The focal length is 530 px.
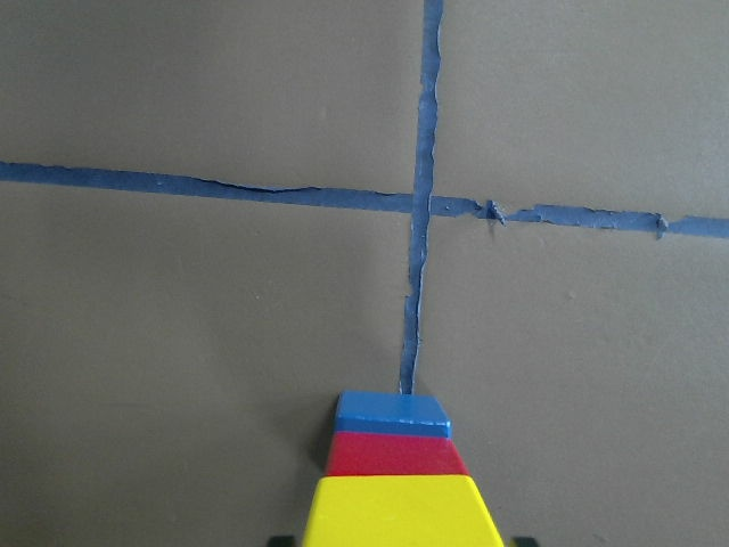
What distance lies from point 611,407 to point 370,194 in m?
0.168

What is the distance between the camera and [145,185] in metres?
0.272

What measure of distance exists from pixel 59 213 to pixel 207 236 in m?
0.076

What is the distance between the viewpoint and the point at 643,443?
0.913 feet

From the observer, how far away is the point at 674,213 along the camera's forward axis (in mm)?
279

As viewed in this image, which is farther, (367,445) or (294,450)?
(294,450)

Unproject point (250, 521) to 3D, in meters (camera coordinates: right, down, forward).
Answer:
(-0.059, 0.126, 0.273)

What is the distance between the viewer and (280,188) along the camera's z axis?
0.274m

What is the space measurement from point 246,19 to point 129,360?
0.609 feet

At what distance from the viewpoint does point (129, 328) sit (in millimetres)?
272

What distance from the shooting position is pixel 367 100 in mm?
275

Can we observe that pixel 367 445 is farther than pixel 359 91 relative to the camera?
No

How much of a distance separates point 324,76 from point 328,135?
0.099ft

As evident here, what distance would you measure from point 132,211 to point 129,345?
0.226ft

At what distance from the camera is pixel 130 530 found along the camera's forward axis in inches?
10.67

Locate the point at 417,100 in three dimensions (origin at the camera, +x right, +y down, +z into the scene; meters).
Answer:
(0.027, -0.091, 0.276)

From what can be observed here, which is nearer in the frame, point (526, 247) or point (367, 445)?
point (367, 445)

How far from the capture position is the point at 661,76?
0.279 m

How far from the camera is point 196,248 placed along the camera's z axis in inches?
10.74

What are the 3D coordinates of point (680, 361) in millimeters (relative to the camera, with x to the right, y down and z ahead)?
(166, 45, 279)

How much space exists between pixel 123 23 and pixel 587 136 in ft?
0.812
